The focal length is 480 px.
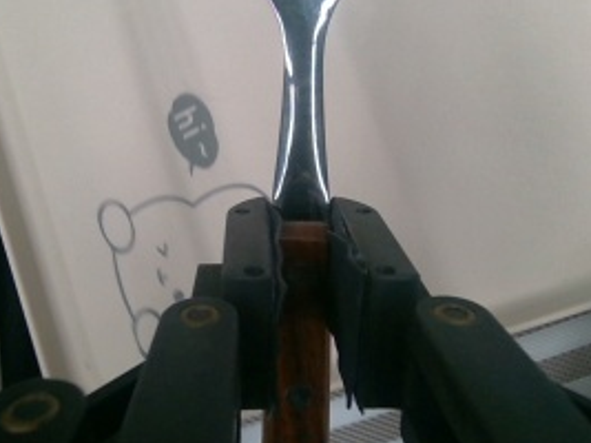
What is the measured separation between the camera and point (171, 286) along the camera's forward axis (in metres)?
0.198

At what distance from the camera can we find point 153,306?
19.8cm

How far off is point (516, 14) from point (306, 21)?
15.3 centimetres

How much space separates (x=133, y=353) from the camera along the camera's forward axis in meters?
0.198

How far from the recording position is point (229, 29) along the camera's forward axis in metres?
0.199

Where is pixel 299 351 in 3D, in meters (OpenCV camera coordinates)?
(0.001, 0.024, 0.088)

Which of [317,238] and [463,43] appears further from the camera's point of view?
[463,43]

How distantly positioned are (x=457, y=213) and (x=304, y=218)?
12.6 centimetres

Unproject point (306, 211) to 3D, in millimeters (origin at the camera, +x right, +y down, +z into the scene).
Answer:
(2, -2, 90)

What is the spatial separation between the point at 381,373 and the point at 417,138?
0.141 meters

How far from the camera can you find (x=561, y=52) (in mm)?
200

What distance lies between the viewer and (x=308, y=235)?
0.279 ft

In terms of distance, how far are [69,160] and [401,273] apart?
172 millimetres

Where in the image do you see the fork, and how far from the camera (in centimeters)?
(299,85), 8.8 centimeters

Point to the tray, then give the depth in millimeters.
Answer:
(499,165), 199 millimeters

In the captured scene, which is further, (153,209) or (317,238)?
(153,209)

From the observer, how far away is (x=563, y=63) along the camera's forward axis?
20.0cm

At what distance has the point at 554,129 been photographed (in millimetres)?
200
